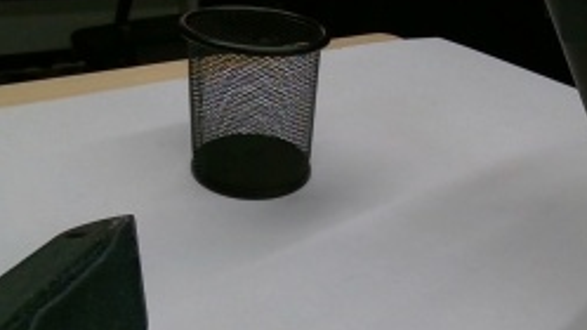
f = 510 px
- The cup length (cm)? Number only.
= 12.5
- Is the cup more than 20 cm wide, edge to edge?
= No.
